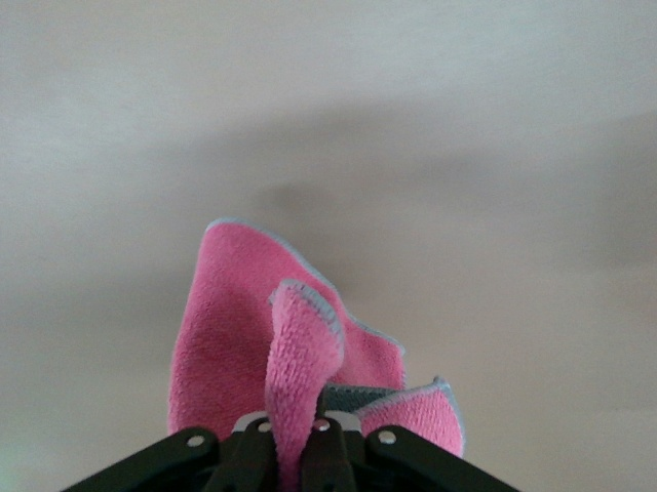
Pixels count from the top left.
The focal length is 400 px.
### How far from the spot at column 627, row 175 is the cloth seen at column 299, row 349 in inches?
15.1 inches.

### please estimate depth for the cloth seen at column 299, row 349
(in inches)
4.8 inches.

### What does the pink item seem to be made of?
soft, fuzzy fabric

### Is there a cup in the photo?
No, there is no cup in view.

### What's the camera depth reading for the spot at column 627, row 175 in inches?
14.2 inches.

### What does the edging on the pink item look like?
It has a grey-blue stitched border running along its edge.

